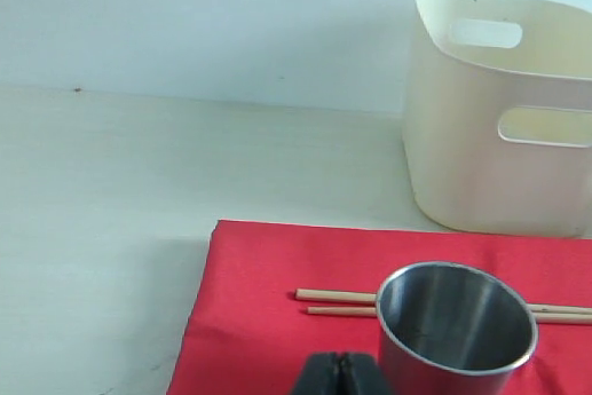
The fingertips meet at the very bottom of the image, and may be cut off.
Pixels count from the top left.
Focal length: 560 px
How far does the hand have to reach forward to get level with the cup at (455, 339)? (in m) Number only. 0.175
Which way is the cup at (455, 339) from the gripper, left or right? right
